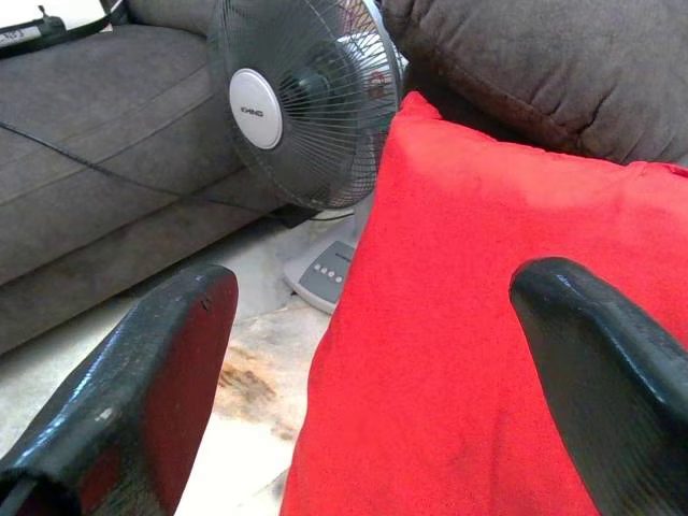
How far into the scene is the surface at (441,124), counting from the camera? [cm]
It's 35 cm away.
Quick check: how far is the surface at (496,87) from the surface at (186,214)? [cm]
They're about 63 cm apart.
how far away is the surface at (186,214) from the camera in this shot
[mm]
About 810 mm from the camera.
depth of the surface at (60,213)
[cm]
65 cm from the camera.
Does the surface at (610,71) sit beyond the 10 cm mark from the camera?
yes
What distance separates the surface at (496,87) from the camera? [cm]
Somewhere near 33 cm.
